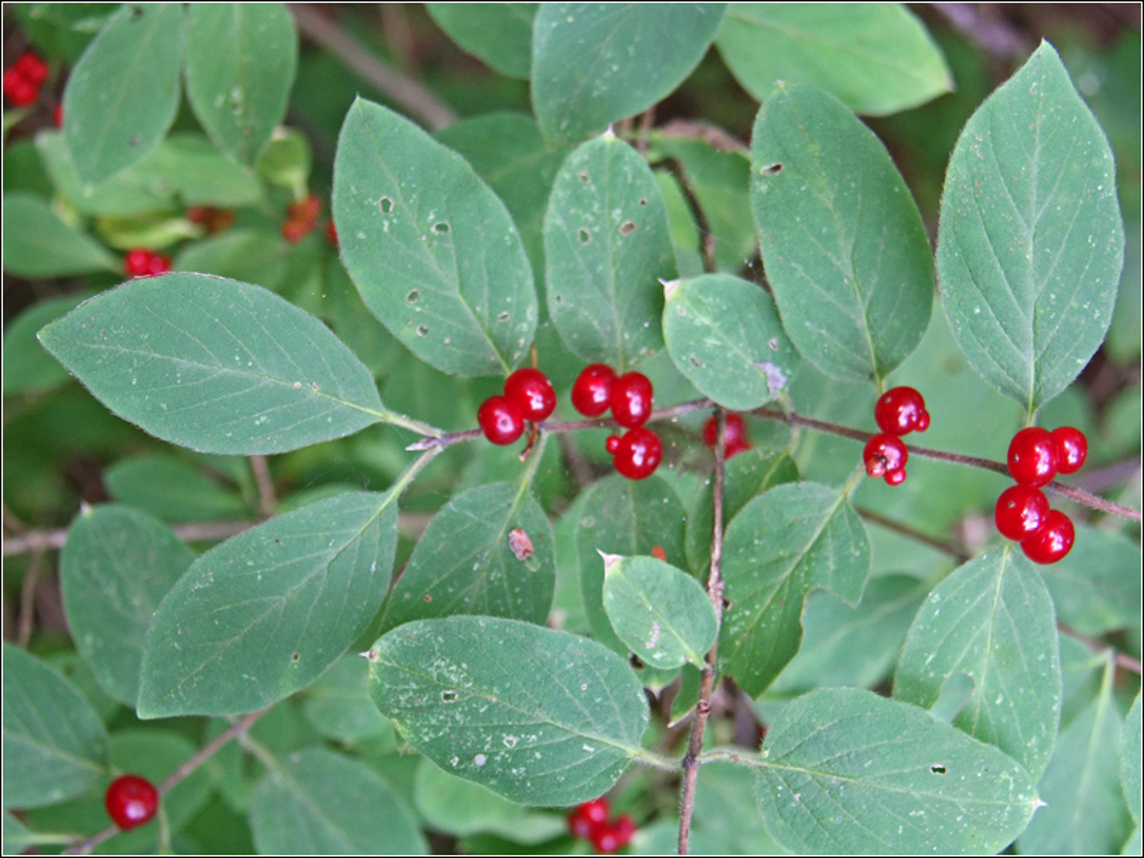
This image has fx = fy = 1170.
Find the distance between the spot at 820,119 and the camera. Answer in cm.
16.9
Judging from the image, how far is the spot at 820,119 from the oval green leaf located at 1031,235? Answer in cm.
3.4
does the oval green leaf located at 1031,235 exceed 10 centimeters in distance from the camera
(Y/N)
Y
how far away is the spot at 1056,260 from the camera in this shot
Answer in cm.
16.3
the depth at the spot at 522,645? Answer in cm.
15.8
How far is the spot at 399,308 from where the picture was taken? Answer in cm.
17.0
